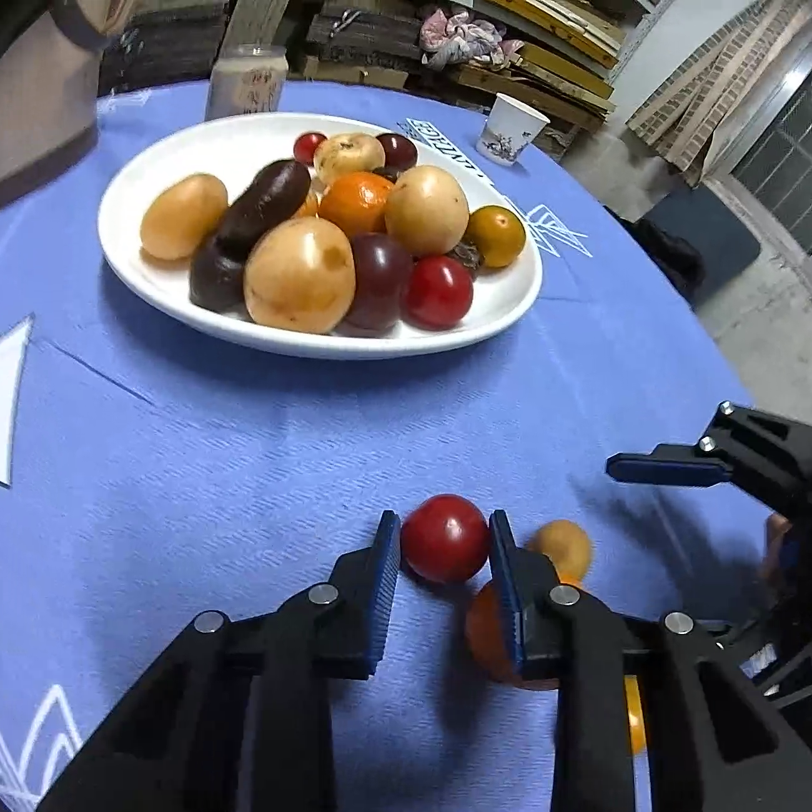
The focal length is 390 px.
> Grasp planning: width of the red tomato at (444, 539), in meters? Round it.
0.03 m.
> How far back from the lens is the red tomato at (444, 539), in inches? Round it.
4 in.
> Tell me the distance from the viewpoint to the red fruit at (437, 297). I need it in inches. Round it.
6 in.
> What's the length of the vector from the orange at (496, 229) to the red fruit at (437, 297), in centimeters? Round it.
7 cm.
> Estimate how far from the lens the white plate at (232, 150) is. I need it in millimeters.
186 mm.
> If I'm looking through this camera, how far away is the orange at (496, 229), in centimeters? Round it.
19 cm.
